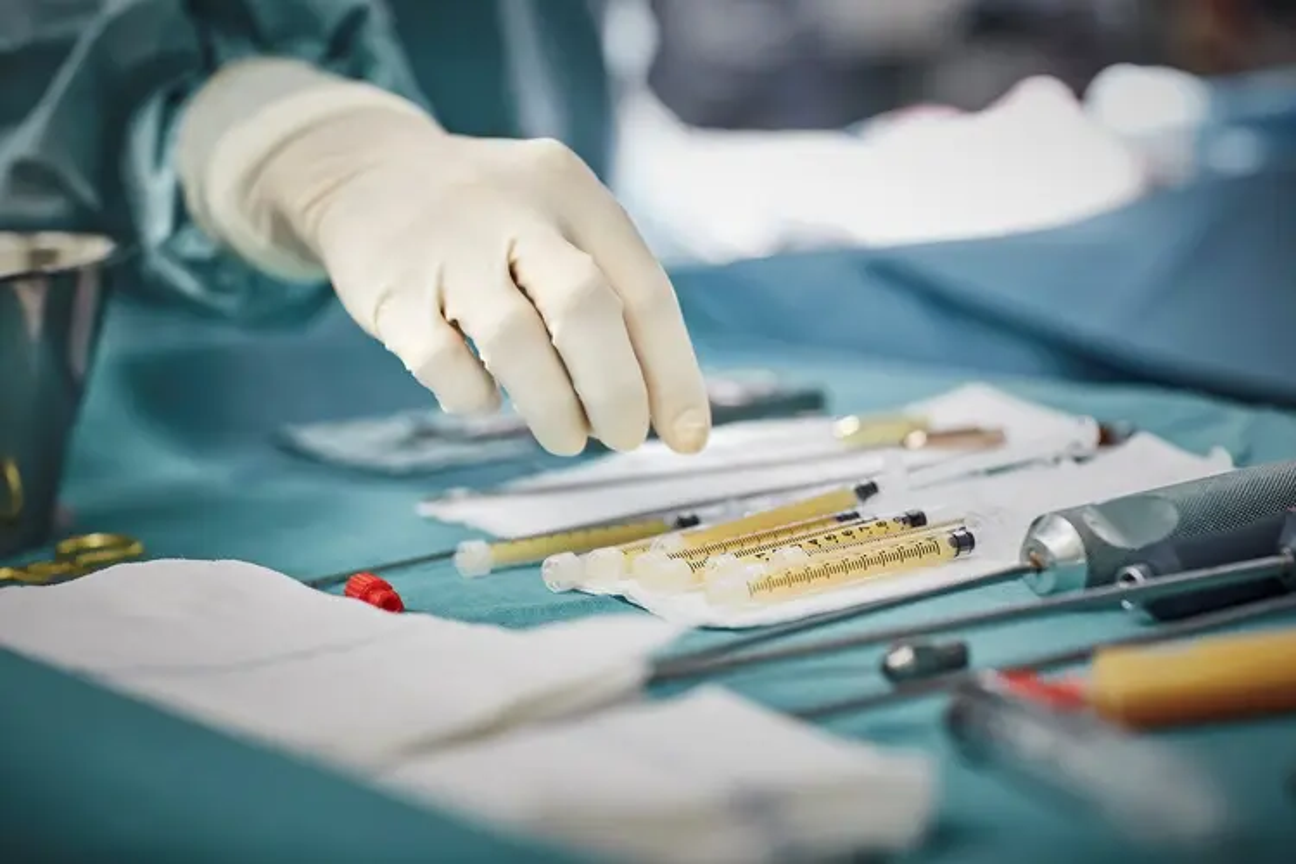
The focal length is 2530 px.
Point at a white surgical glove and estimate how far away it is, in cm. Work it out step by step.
Position in the image: (450, 251)
Edge pixels: (196, 101), (709, 412)
Apparent span = √((709 - 196)² + (412 - 101)²) = 600 px
True span ≈ 21.7 cm
Depth = focal length × true span / apparent span = 2530 × 21.7 / 600 = 91.5 cm
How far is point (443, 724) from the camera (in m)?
0.68
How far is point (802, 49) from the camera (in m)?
1.32
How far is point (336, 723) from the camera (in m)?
0.69
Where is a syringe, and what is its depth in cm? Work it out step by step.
Position in the image: (704, 536)
Edge pixels: (545, 578), (876, 491)
Apparent span = √((876 - 545)² + (578 - 491)²) = 342 px
True span ≈ 11.7 cm
Depth = focal length × true span / apparent span = 2530 × 11.7 / 342 = 86.6 cm
